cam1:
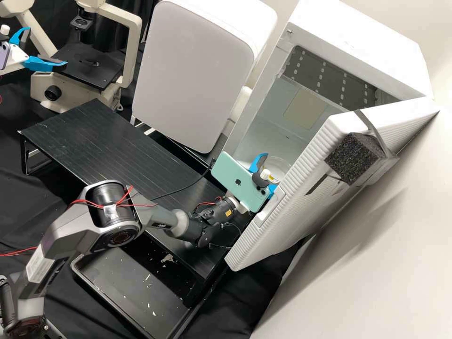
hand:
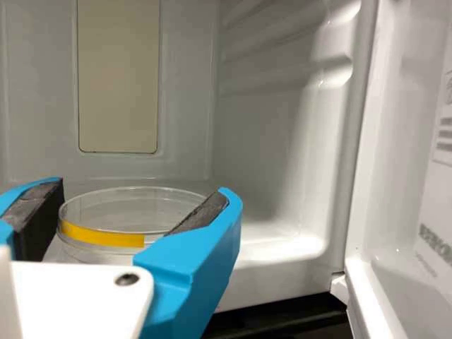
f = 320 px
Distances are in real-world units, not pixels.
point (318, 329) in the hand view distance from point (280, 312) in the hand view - 28 mm
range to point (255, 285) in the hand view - 194 mm
